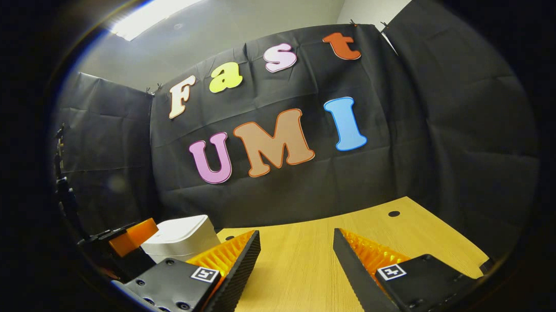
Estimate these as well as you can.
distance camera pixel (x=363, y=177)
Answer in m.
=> The camera's distance to pixel (x=363, y=177) comes out to 0.766 metres.
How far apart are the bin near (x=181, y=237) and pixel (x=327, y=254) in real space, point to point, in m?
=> The estimated distance from pixel (x=327, y=254) to the bin near (x=181, y=237) is 0.489 metres.
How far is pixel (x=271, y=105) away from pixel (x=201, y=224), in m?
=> From pixel (x=271, y=105) to pixel (x=201, y=224) it is 0.716 metres.
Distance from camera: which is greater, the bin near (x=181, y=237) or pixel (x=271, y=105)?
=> Comparing pixel (x=271, y=105) and the bin near (x=181, y=237), the more distant object is pixel (x=271, y=105).
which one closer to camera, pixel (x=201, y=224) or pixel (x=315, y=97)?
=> From the camera's viewpoint, the closer of pixel (x=201, y=224) and pixel (x=315, y=97) is pixel (x=201, y=224).
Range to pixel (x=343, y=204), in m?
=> Pixel (x=343, y=204) is at a depth of 0.792 metres.
